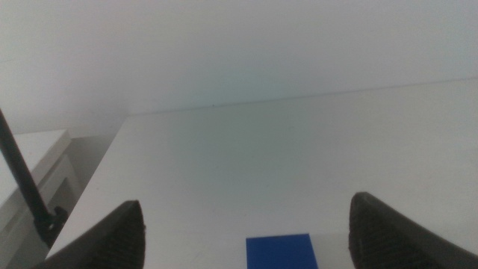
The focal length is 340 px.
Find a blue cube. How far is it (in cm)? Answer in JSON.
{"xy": [281, 251], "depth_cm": 25.8}
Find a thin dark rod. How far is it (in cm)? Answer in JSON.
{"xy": [22, 179], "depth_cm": 45.0}
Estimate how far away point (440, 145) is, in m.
0.448
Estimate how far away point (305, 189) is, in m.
0.401
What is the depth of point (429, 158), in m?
0.426
